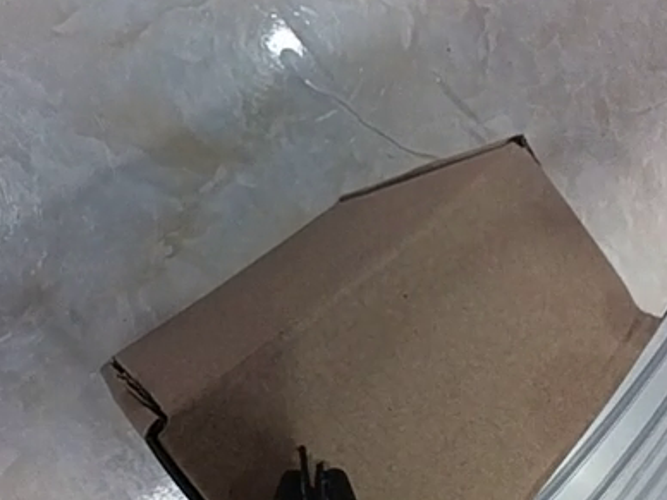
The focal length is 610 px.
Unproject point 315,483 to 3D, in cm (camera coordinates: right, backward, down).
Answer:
(-0.3, -9.1, 3.7)

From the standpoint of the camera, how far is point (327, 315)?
0.11m

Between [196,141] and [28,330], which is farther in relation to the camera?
[196,141]

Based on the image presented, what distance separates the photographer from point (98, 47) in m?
0.20

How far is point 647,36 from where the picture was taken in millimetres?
345

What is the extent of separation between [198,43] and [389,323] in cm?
14.6

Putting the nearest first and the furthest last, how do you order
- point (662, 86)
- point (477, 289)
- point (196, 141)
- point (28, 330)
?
point (477, 289)
point (28, 330)
point (196, 141)
point (662, 86)

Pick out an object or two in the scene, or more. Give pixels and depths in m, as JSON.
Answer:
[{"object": "paper box", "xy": [440, 329], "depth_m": 0.120}]

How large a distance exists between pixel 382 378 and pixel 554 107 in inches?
9.08

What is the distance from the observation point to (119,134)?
19.8 centimetres

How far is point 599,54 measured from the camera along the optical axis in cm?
31.7

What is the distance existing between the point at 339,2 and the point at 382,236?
14.7cm

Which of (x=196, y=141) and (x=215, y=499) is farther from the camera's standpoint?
(x=196, y=141)

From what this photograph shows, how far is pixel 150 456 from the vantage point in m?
0.19

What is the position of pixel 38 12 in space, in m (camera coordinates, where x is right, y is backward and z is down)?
(-0.105, -0.187, -0.083)

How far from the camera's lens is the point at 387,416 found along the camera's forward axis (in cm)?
11.0

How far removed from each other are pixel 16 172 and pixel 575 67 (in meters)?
0.28

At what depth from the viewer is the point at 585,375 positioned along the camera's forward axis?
127 mm
